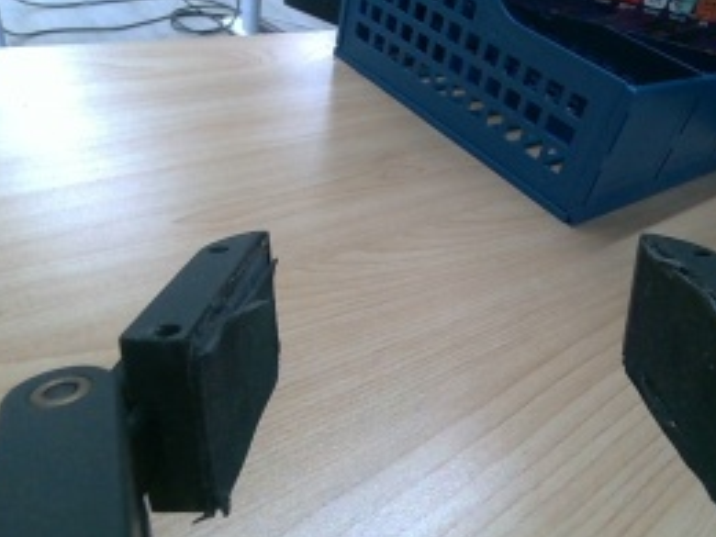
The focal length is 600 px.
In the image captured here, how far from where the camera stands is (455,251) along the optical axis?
12.38 inches

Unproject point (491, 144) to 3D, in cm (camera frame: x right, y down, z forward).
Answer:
(8.8, -8.1, 38.6)

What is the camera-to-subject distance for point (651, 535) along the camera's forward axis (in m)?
0.20

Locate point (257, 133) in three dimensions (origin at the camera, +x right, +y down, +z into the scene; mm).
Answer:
(-60, -82, 373)

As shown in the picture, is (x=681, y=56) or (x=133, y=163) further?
(x=681, y=56)

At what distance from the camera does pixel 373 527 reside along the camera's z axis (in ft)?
0.63

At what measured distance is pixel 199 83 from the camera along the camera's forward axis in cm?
41.1

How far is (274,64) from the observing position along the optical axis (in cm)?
45.9

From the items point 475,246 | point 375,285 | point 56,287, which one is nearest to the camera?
point 56,287

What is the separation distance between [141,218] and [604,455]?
0.23 metres

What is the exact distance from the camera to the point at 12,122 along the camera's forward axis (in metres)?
0.34

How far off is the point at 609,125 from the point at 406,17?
176mm

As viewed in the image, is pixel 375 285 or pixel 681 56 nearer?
pixel 375 285

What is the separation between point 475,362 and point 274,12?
2.15 meters

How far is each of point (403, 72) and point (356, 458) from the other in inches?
12.25

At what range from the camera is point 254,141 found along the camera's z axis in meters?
0.37

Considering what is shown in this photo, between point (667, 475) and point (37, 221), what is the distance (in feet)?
0.95

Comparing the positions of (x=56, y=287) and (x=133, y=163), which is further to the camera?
(x=133, y=163)

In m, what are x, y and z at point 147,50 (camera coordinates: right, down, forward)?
(-0.146, -0.153, 0.438)

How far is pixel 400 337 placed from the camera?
0.850 feet

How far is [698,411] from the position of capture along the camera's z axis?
83 millimetres

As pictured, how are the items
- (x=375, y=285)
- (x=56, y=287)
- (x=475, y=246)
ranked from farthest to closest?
(x=475, y=246) → (x=375, y=285) → (x=56, y=287)

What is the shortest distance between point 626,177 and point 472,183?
0.314 ft
